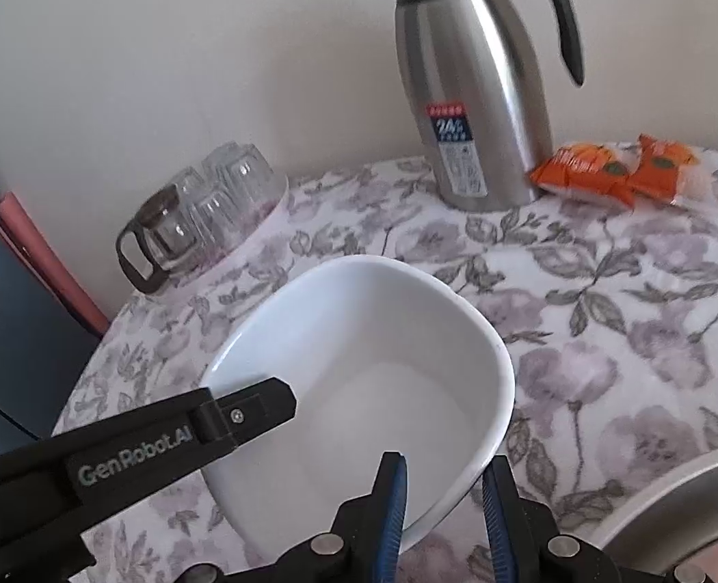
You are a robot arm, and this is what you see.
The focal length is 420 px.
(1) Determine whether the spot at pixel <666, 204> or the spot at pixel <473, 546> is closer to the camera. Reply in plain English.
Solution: It looks like the spot at pixel <473, 546> is nearer.
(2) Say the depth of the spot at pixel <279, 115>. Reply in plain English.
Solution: 23.4 inches.
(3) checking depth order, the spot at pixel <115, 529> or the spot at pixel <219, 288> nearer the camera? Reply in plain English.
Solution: Pretty sure it's the spot at pixel <115, 529>.
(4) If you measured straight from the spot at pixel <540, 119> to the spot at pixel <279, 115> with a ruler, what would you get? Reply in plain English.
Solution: The distance is about 15.5 inches.
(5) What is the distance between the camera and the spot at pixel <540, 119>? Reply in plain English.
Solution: Maybe 13.5 inches.
